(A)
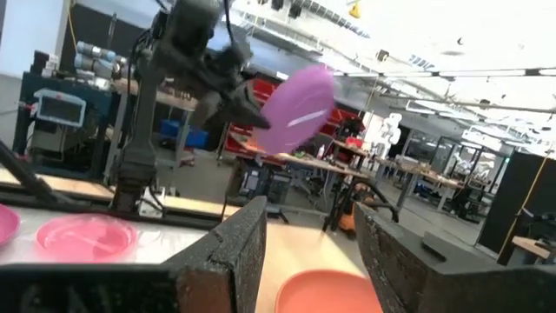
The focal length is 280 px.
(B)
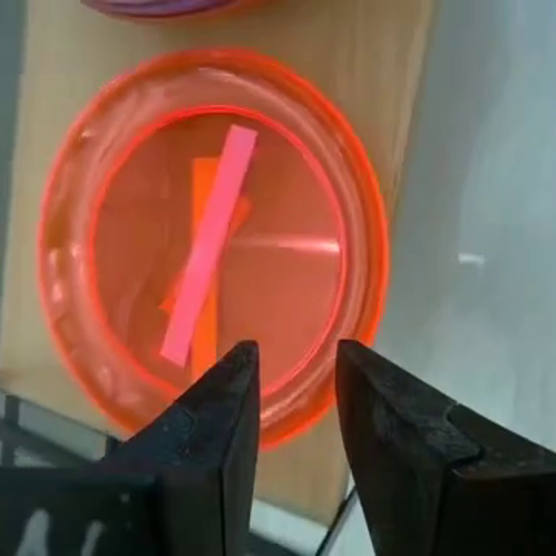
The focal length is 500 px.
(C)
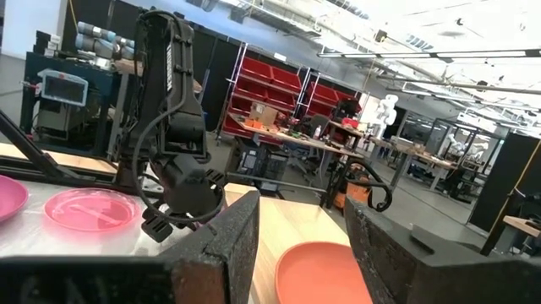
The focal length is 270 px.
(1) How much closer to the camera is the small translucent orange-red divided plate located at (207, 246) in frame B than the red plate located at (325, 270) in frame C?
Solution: 10.1 cm
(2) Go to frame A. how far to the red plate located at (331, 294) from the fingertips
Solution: Around 24.9 cm
